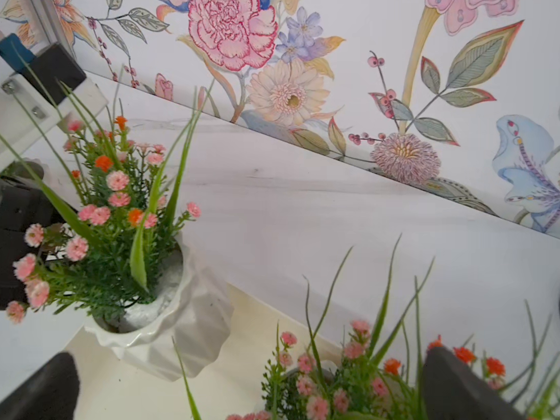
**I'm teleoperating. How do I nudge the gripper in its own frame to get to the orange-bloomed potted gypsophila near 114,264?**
7.2 centimetres to the left / 3.2 centimetres down / 8.5 centimetres forward

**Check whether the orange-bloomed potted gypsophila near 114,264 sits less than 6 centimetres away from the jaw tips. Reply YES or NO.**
NO

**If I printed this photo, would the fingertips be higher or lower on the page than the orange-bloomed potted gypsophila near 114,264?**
lower

